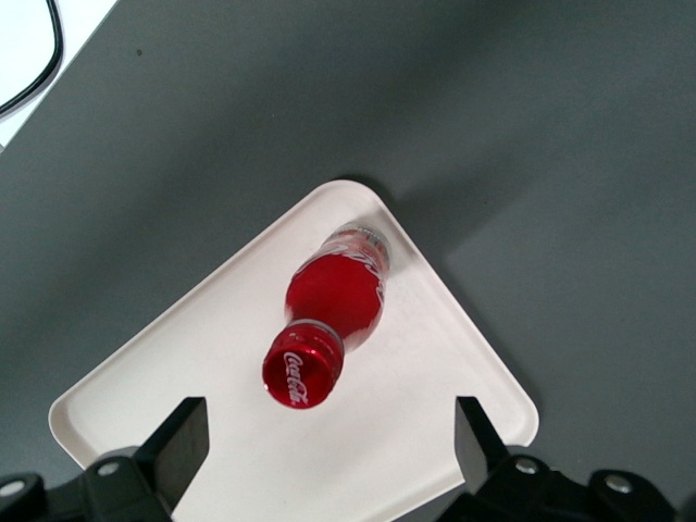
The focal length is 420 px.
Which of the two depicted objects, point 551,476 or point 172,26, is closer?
point 551,476

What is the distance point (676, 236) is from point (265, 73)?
311 mm

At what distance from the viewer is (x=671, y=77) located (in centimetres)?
26.9

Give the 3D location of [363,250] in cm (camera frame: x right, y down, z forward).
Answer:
(0.6, -0.6, 24.7)

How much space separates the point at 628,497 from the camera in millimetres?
83

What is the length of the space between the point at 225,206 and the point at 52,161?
14.2 centimetres

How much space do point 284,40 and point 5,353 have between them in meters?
0.361

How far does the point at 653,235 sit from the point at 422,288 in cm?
16.6

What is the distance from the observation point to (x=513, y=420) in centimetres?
33.3

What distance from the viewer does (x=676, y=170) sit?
281 mm

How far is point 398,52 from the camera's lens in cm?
28.2

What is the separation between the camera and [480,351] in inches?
12.73

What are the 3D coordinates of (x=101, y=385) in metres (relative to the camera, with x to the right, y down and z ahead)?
(-0.223, 0.110, 0.368)

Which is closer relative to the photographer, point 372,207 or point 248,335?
point 372,207

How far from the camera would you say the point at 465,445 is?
0.396 ft

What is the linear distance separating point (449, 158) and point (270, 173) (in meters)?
0.130

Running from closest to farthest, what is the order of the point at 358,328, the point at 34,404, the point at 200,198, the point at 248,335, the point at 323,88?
the point at 358,328, the point at 323,88, the point at 200,198, the point at 248,335, the point at 34,404

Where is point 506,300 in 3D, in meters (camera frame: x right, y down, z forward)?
(0.115, 0.030, 0.315)

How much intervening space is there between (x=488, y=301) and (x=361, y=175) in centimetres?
13.4

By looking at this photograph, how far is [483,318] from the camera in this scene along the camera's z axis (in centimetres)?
32.0

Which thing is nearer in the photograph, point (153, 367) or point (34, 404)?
point (153, 367)

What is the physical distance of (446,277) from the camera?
0.315 m

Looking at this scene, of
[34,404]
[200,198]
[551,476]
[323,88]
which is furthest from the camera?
[34,404]
